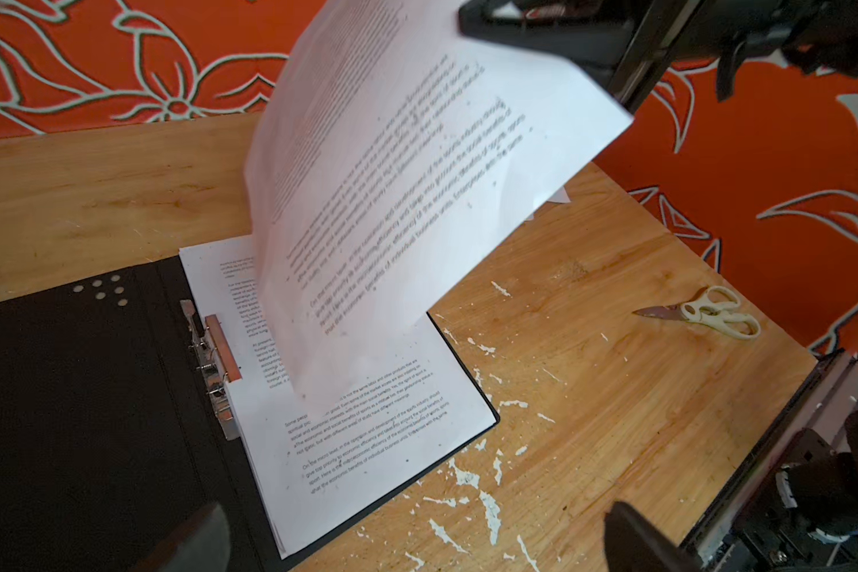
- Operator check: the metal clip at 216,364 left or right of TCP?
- Should be left.
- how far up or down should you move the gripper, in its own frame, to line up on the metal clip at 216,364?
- You'd move 4.5 in down.
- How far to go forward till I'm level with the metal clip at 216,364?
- 9.0 in forward.
